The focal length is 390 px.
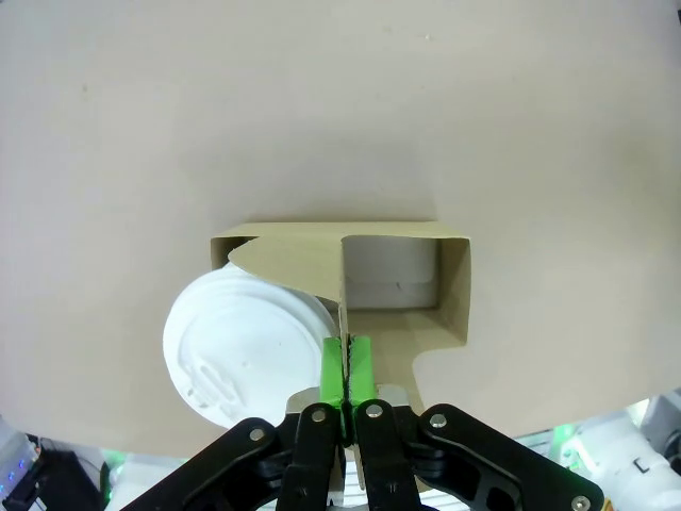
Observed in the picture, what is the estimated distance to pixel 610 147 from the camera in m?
0.33

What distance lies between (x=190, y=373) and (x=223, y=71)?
0.26 m

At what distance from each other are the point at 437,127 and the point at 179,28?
25.7 cm

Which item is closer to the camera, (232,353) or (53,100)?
(232,353)

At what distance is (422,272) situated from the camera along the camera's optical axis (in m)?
0.35

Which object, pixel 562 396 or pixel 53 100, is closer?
pixel 53 100

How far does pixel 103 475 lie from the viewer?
0.50m

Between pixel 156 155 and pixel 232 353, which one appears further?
pixel 156 155

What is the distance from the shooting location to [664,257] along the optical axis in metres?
0.36

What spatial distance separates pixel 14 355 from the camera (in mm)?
369

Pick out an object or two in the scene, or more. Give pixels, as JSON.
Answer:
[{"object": "carrier", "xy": [286, 262]}]

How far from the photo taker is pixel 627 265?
1.187 ft

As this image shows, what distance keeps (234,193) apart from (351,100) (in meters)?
0.13

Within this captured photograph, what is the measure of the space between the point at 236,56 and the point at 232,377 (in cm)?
27.0

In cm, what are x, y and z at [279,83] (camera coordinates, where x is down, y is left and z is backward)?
(-15.4, 5.3, -30.9)

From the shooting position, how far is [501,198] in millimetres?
339

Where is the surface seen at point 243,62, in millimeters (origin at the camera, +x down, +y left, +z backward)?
(-175, 86, -303)

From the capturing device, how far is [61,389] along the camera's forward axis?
382 millimetres
